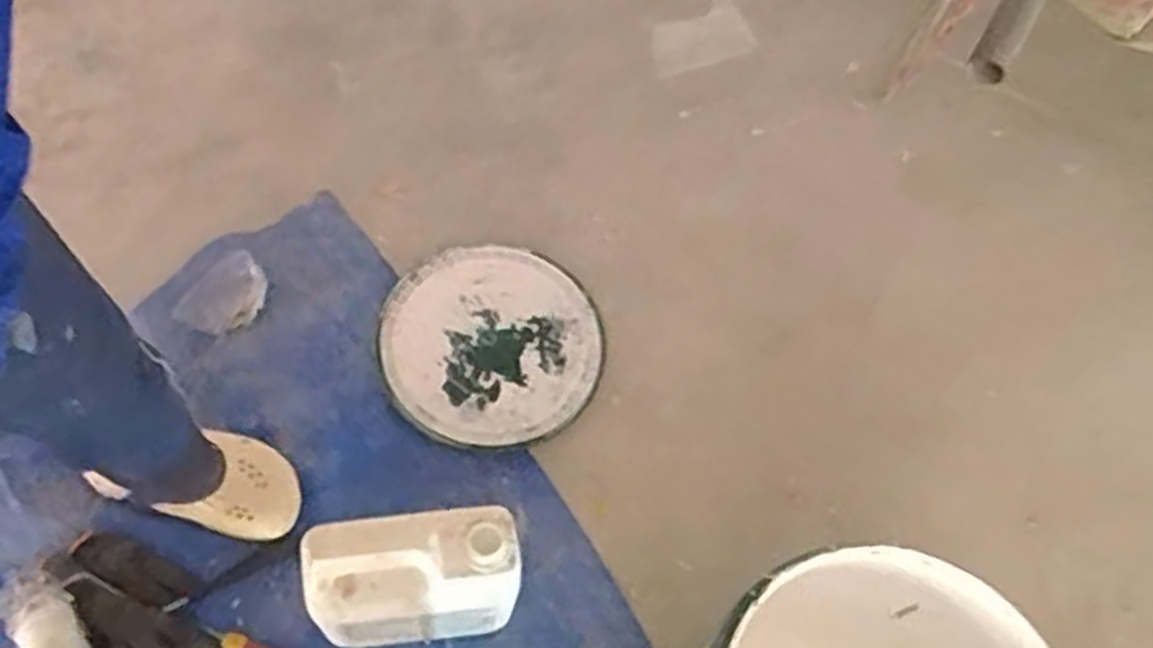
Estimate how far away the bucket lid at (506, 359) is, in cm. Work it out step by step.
Edge pixels: (377, 345), (606, 345)
True size ≈ 30.1 cm
Apparent size = 606 − 377 = 229 px
Focal length ≈ 920 px
Distance = focal length × true size ÷ apparent size = 920 × 30.1 ÷ 229 = 120.9 cm
